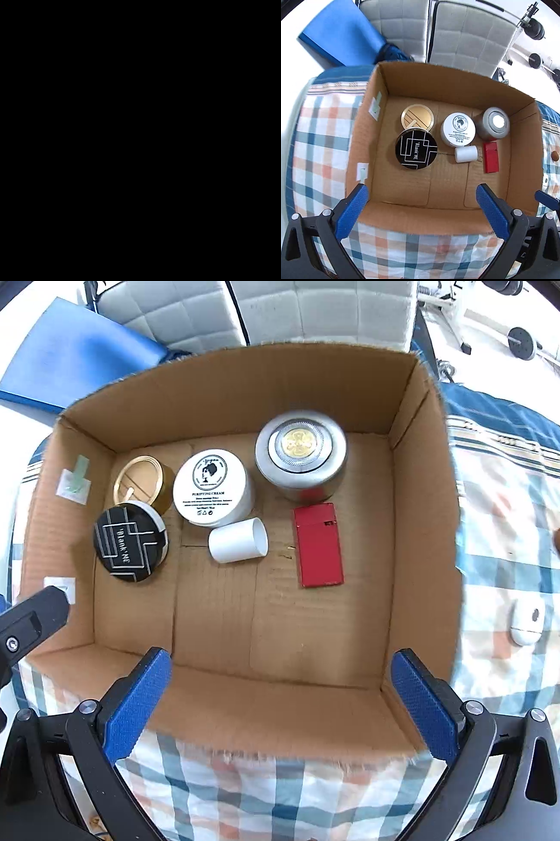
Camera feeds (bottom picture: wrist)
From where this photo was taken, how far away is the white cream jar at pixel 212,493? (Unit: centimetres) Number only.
20.5

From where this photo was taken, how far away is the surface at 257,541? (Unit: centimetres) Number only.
21.7

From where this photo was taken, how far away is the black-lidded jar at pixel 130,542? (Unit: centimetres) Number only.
20.5

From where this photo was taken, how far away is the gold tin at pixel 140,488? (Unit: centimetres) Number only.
22.2

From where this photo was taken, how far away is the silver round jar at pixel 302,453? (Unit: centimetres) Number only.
17.6

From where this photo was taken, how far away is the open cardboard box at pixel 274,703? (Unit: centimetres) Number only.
17.6

